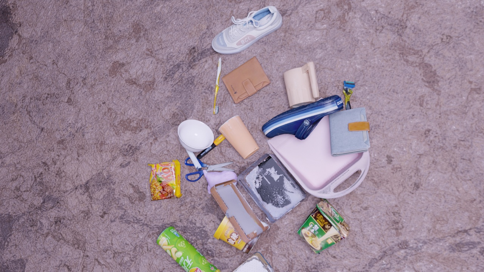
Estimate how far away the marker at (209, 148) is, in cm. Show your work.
Edge pixels: (196, 158), (223, 136)
True span parallel to the image plane ≈ 11.2 cm
Span in pixels = √((223 − 196)² + (158 − 136)²) = 35 px
Focal length ≈ 350 px
Distance from the camera = focal length × true span ÷ span in pixels = 350 × 11.2 ÷ 35 = 112.0 cm
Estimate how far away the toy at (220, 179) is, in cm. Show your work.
Edge pixels: (204, 175), (237, 176)
True span parallel to the image plane ≈ 10.3 cm
Span in pixels = √((237 − 204)² + (176 − 175)²) = 33 px
Distance from the camera = focal length × true span ÷ span in pixels = 350 × 10.3 ÷ 33 = 109.2 cm
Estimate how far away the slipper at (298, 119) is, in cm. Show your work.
Edge pixels: (262, 131), (343, 104)
True span parallel to the image plane ≈ 24.3 cm
Span in pixels = √((343 − 262)² + (131 − 104)²) = 85 px
Distance from the camera = focal length × true span ÷ span in pixels = 350 × 24.3 ÷ 85 = 100.1 cm
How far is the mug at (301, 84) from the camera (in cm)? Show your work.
Edge pixels: (298, 67), (305, 104)
True span parallel to the image plane ≈ 11.1 cm
Span in pixels = √((305 − 298)² + (104 − 67)²) = 38 px
Distance from the camera = focal length × true span ÷ span in pixels = 350 × 11.1 ÷ 38 = 102.2 cm
